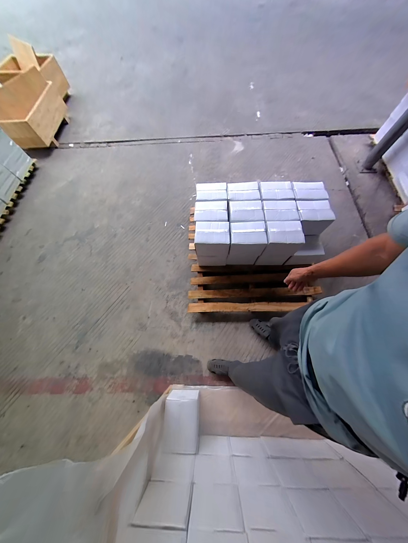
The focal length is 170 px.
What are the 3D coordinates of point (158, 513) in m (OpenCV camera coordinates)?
(-0.145, 0.771, 0.548)

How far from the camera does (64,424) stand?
1.16m

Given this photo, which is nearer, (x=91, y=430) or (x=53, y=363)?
(x=91, y=430)

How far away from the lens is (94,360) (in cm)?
127.7

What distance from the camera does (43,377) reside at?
127.0 cm

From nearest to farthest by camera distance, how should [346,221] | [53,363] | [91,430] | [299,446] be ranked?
[299,446] < [91,430] < [53,363] < [346,221]

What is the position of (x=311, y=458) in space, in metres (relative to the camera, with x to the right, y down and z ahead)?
(0.517, 0.903, 0.832)

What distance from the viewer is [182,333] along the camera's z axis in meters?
1.32

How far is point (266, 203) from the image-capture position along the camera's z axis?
122.0cm

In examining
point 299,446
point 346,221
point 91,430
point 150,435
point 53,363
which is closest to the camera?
point 150,435

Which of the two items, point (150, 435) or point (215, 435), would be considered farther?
point (215, 435)

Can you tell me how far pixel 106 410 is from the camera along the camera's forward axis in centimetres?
118.1

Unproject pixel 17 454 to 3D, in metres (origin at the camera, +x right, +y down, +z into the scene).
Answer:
(-1.182, 1.161, 1.096)

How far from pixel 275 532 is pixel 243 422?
0.56 metres

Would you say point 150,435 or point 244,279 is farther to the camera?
point 244,279

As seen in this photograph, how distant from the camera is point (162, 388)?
1190 mm

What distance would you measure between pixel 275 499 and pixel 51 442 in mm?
1376

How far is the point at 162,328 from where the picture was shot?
4.392 ft

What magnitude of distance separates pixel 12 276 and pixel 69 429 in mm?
1400

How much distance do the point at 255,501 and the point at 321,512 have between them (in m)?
0.21

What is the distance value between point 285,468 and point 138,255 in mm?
1641

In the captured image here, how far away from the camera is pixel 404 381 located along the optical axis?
18.7cm

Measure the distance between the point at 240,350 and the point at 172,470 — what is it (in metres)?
0.73
